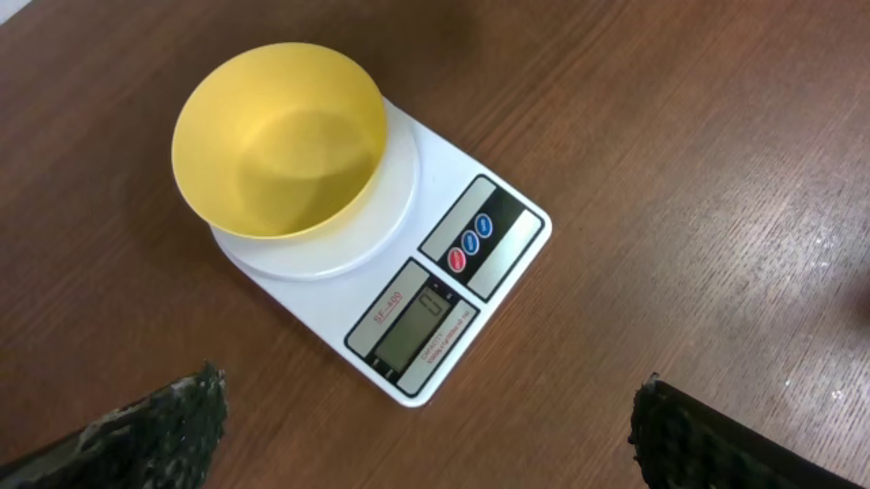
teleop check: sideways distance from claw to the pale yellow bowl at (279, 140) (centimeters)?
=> From here, 10.2 cm left.
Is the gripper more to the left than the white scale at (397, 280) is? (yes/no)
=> no
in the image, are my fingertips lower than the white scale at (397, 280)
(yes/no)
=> Yes.
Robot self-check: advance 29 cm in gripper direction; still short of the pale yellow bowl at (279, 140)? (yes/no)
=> no
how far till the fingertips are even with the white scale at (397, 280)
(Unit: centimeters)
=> Looks like 16.8 cm.
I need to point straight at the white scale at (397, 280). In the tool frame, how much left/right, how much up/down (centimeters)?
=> Move the gripper 2.4 cm left and 6.9 cm down.
